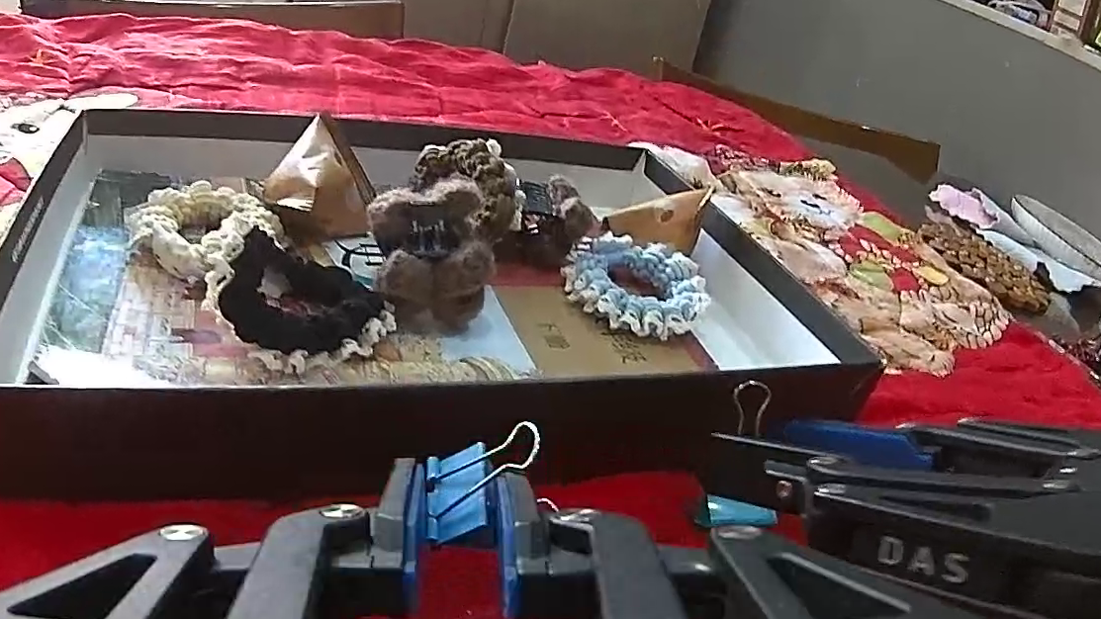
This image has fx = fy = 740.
Width-wise, the black fuzzy scrunchie at pixel (347, 305) comes in at 48 millimetres.
For the shallow black-rimmed box at pixel (29, 439) versus the black fuzzy scrunchie at pixel (347, 305), closer to the camera is the shallow black-rimmed box.
